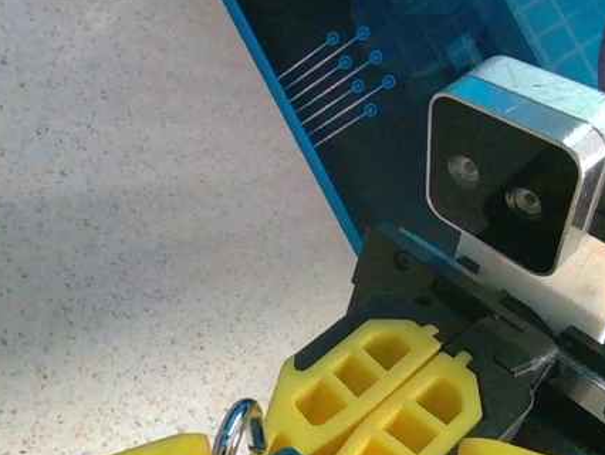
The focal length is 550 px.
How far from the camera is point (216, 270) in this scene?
1.501 feet

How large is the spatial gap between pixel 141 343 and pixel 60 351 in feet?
0.191

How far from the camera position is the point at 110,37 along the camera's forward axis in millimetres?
497

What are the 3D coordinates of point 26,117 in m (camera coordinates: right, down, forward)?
(-0.181, -0.072, 0.374)

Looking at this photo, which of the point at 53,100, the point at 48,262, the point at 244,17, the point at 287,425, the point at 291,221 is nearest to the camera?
the point at 287,425

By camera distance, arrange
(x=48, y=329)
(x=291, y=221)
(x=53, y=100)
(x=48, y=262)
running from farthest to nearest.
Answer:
(x=291, y=221) → (x=53, y=100) → (x=48, y=262) → (x=48, y=329)

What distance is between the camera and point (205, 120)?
563mm

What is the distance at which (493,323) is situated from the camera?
149 millimetres

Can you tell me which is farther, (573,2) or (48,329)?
(573,2)

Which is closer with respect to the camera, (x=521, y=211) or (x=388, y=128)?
(x=521, y=211)

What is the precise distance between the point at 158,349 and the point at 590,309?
0.283m

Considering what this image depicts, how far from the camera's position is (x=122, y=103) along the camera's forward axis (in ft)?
1.535

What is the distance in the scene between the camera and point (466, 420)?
128mm

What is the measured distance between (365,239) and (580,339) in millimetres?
72

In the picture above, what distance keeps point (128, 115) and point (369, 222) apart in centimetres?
39.2

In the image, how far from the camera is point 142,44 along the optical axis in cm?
53.8

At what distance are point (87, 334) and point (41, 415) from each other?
0.189 feet

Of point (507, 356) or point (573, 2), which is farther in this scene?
point (573, 2)

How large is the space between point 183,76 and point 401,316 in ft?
1.562

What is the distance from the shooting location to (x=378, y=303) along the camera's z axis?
6.18 inches

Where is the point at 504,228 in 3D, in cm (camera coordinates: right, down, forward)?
(5.2, 0.0, 14.1)

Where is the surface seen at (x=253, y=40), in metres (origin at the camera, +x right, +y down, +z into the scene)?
(-0.069, -0.263, 0.803)

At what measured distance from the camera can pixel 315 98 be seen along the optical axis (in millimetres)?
783
